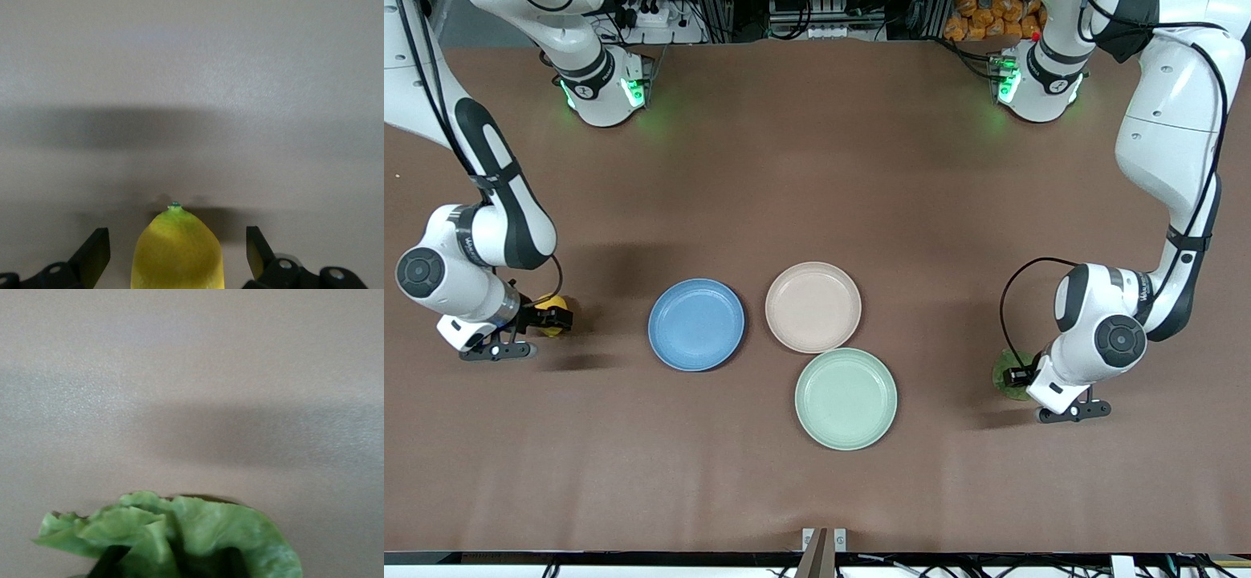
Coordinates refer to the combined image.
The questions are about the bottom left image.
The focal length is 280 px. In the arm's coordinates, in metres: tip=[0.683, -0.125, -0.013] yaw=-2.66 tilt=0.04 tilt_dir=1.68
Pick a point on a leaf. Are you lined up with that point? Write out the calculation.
Leaf: pixel (203, 528)
Where the gripper would land: (173, 569)
Error right in the picture ≈ 0.017 m
Error up in the picture ≈ 0.033 m
Picture right, in the arm's axes = (cos(yaw), sin(yaw)) = (cos(-2.66), sin(-2.66)) = (-0.886, -0.463)
Picture up, in the arm's axes = (-sin(yaw), cos(yaw)) = (0.463, -0.886)
Move = error right × picture right + error up × picture up = 0.017 × (-0.886, -0.463) + 0.033 × (0.463, -0.886) = (0.000, -0.037) m
Goal = tip + move = (0.683, -0.125) + (0.000, -0.037) = (0.683, -0.162) m
Distance to move = √(0.000² + (-0.037)²) = 0.037 m
Lined up (within 0.02 m)? 0.037 ≥ 0.02, so no
